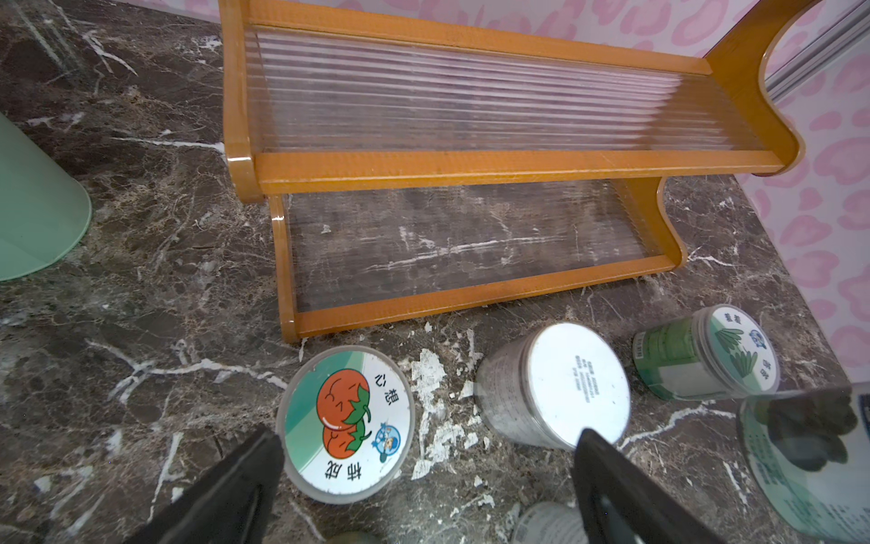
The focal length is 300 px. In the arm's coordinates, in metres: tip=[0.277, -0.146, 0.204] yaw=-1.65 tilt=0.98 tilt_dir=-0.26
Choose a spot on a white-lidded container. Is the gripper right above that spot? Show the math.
White-lidded container: pixel (551, 388)
Where the gripper would land: (381, 443)
Offset right in the picture ≈ 0.114 m
Offset up in the picture ≈ 0.031 m
Picture right, in the arm's axes = (cos(yaw), sin(yaw)) = (cos(-1.65), sin(-1.65)) = (-0.079, -0.997)
Picture up, in the arm's axes = (-sin(yaw), cos(yaw)) = (0.997, -0.079)
Move = offset right × picture right + offset up × picture up = 0.114 × (-0.079, -0.997) + 0.031 × (0.997, -0.079) = (0.022, -0.116) m
Goal = tip + move = (0.277, -0.146) + (0.022, -0.116) = (0.299, -0.262) m
Distance to move = √(0.022² + (-0.116)²) = 0.118 m
Lined up (within 0.02 m)? 0.118 ≥ 0.02, so no
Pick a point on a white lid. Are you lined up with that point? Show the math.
White lid: pixel (578, 384)
Where the gripper would land: (381, 443)
Offset right in the picture ≈ 0.137 m
Offset up in the picture ≈ 0.034 m
Picture right, in the arm's axes = (cos(yaw), sin(yaw)) = (cos(-1.65), sin(-1.65)) = (-0.079, -0.997)
Picture up, in the arm's axes = (-sin(yaw), cos(yaw)) = (0.997, -0.079)
Move = offset right × picture right + offset up × picture up = 0.137 × (-0.079, -0.997) + 0.034 × (0.997, -0.079) = (0.023, -0.139) m
Goal = tip + move = (0.277, -0.146) + (0.023, -0.139) = (0.300, -0.285) m
Distance to move = √(0.023² + (-0.139)²) = 0.141 m
Lined up (within 0.02 m)? 0.141 ≥ 0.02, so no
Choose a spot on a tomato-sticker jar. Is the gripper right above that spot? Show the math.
Tomato-sticker jar: pixel (345, 412)
Where the gripper would land: (381, 443)
Offset right in the picture ≈ -0.023 m
Offset up in the picture ≈ 0.015 m
Picture right, in the arm's axes = (cos(yaw), sin(yaw)) = (cos(-1.65), sin(-1.65)) = (-0.079, -0.997)
Picture up, in the arm's axes = (-sin(yaw), cos(yaw)) = (0.997, -0.079)
Move = offset right × picture right + offset up × picture up = -0.023 × (-0.079, -0.997) + 0.015 × (0.997, -0.079) = (0.017, 0.022) m
Goal = tip + move = (0.277, -0.146) + (0.017, 0.022) = (0.294, -0.124) m
Distance to move = √(0.017² + 0.022²) = 0.028 m
Lined up (within 0.02 m)? 0.028 ≥ 0.02, so no
